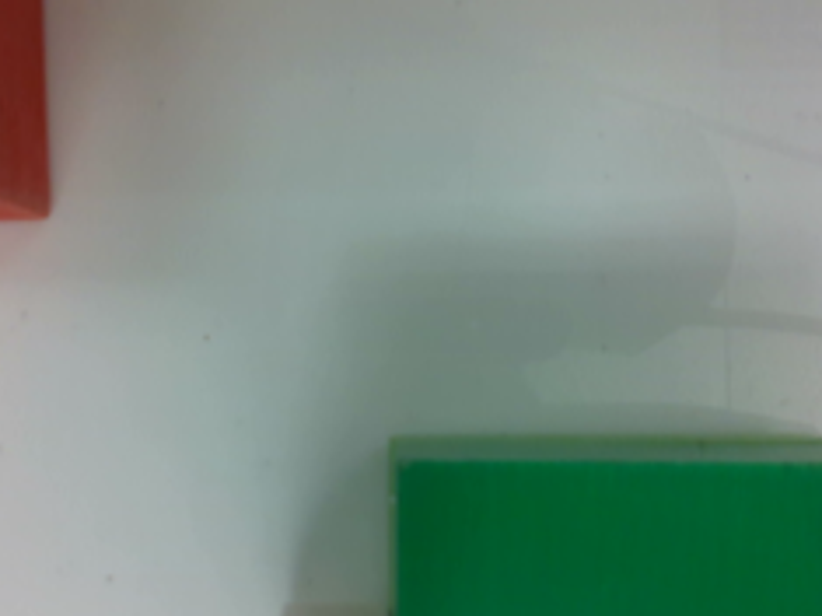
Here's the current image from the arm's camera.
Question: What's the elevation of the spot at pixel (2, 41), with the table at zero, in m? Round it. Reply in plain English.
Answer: Its height is 0.02 m.

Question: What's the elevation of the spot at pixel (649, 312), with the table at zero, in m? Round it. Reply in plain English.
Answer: Its height is 0.00 m.

